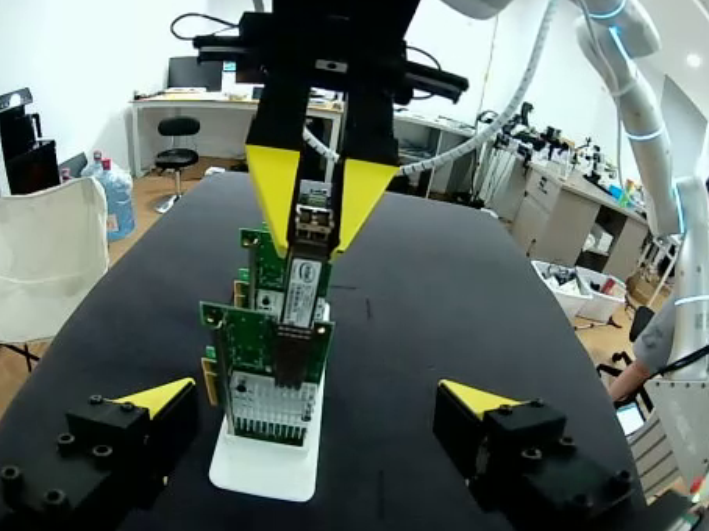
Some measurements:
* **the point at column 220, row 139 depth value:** 9.2 ft
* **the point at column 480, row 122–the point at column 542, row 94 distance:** 3.3 ft
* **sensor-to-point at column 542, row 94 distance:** 8.2 ft
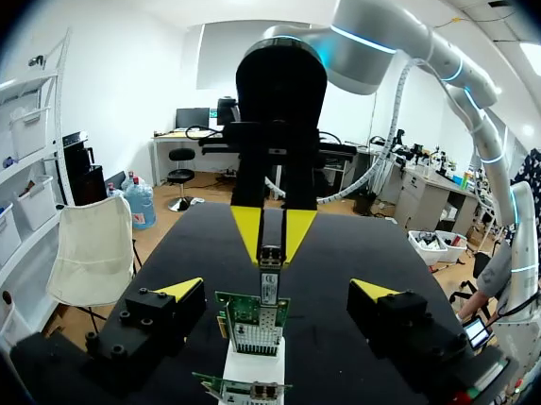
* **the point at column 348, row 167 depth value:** 8.8 ft
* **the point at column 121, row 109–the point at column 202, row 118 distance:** 4.4 ft
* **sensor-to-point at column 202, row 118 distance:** 9.0 ft
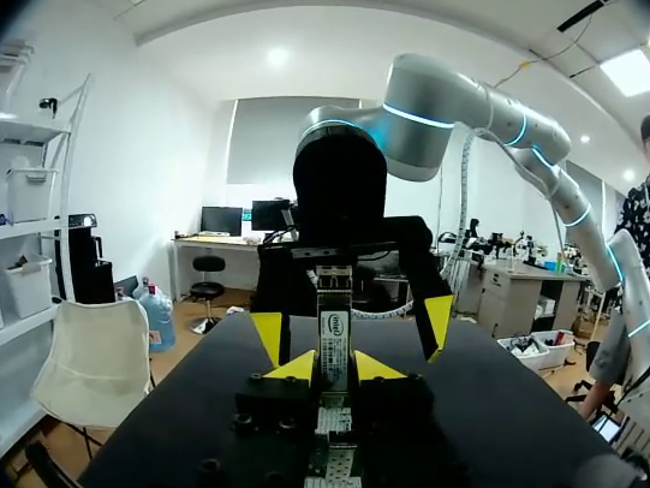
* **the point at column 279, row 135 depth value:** 9.6 ft
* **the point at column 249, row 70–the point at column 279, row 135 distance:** 3.1 ft
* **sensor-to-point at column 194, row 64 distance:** 6.1 ft
